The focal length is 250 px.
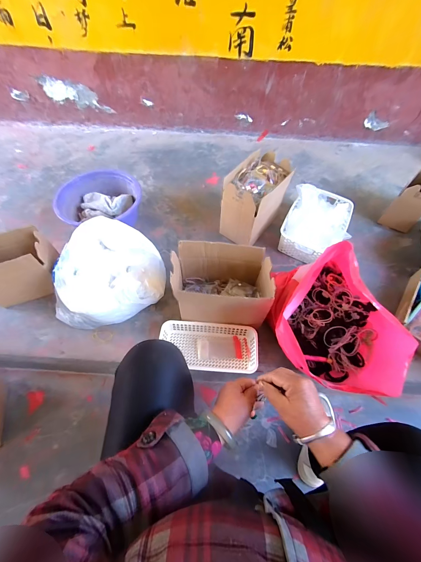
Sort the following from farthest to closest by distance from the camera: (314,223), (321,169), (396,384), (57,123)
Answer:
(57,123), (321,169), (314,223), (396,384)

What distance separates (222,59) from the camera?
1.082 metres

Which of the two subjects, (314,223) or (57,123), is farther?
(57,123)

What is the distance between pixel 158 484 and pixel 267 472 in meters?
0.543

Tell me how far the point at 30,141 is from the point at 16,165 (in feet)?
0.633

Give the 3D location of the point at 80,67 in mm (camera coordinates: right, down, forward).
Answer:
(-573, -942, 1128)

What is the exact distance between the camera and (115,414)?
1.329ft

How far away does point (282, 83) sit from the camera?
1.137m

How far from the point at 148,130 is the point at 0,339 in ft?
3.841

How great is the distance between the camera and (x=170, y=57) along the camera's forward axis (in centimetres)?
108.1

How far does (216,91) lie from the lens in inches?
46.85

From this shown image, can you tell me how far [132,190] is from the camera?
97.5 cm

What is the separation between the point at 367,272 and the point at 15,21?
66.78 inches

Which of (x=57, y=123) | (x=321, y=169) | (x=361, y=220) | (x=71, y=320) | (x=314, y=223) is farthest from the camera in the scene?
(x=57, y=123)

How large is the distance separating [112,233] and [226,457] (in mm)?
749

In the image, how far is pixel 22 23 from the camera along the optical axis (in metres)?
1.021

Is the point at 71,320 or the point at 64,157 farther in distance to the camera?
the point at 64,157

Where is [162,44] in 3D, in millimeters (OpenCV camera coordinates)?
(-198, -972, 1050)

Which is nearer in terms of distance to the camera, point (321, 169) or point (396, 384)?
point (396, 384)

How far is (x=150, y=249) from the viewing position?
78.4cm

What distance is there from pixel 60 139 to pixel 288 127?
3.858ft

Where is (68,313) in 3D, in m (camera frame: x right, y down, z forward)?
(-0.406, 0.094, 0.715)

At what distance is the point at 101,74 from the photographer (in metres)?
1.151
